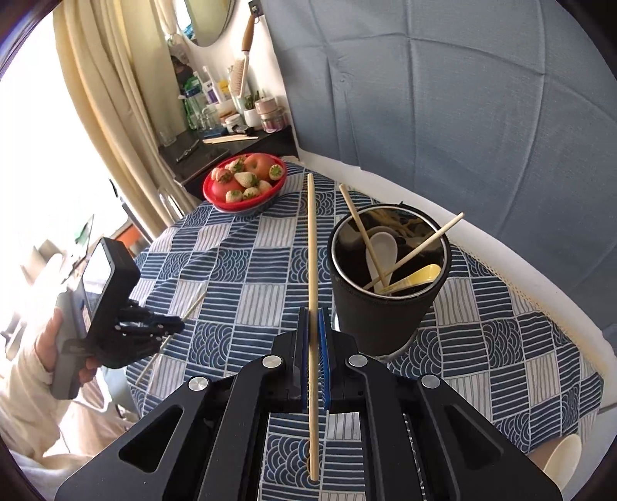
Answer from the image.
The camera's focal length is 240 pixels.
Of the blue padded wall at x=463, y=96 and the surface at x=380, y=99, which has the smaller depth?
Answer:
blue padded wall at x=463, y=96
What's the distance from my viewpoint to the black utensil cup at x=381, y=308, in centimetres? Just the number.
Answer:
16.4
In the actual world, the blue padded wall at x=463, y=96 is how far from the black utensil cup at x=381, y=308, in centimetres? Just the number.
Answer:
32.2
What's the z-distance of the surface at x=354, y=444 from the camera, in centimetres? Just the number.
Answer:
21.2
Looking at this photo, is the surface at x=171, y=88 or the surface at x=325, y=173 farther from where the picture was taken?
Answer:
surface at x=171, y=88
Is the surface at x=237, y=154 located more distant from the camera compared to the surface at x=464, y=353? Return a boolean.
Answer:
True
